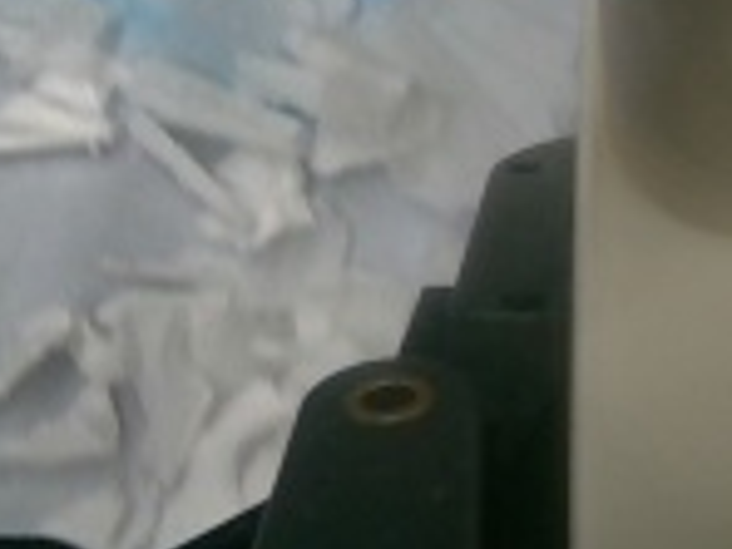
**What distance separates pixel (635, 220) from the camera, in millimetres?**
That's 84 mm.

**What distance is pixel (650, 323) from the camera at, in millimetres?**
80 mm, roughly.

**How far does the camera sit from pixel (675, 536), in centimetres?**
7.2 cm, roughly.

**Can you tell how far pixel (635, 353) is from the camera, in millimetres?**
That's 79 mm.

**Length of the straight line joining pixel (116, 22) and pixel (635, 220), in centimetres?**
approx 11.0 cm

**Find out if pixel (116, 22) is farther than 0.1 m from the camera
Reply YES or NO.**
YES

